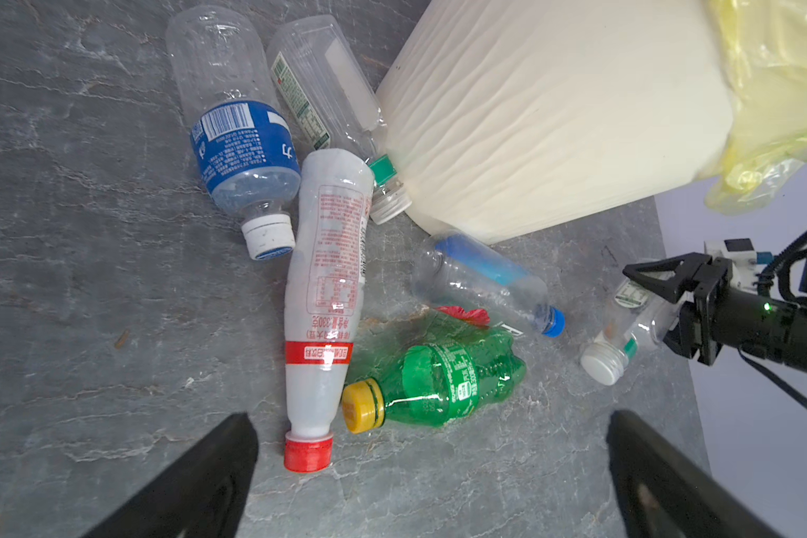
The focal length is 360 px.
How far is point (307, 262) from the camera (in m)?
0.24
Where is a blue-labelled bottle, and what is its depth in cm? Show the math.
Location: (240, 136)
Opposite edges: (192, 145), (282, 117)
Apparent size = sqrt((282 - 192)^2 + (145 - 117)^2) = 94 px
Actual size ≈ 5.9 cm
Distance from the camera = focal length * actual size / apparent size = 360 * 5.9 / 94 = 22.6 cm
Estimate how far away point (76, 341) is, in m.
0.20
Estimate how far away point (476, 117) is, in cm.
25.0
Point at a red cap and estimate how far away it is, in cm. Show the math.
Location: (307, 455)
Opposite edges: (284, 455), (331, 452)
Apparent size = sqrt((331 - 284)^2 + (455 - 452)^2) = 47 px
Actual size ≈ 2.9 cm
Distance from the camera = focal length * actual size / apparent size = 360 * 2.9 / 47 = 22.2 cm
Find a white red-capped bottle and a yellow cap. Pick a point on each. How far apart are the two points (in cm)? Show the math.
White red-capped bottle: at (324, 296), depth ≈ 23.7 cm
Yellow cap: at (362, 403), depth ≈ 24.0 cm
Gap in the image plane ≈ 7.3 cm
Depth gap = 24.0 - 23.7 = 0.3 cm
Straight-line distance = sqrt(gap in the image plane^2 + depth gap^2) = sqrt(7.3^2 + 0.3^2) = 7.3 cm
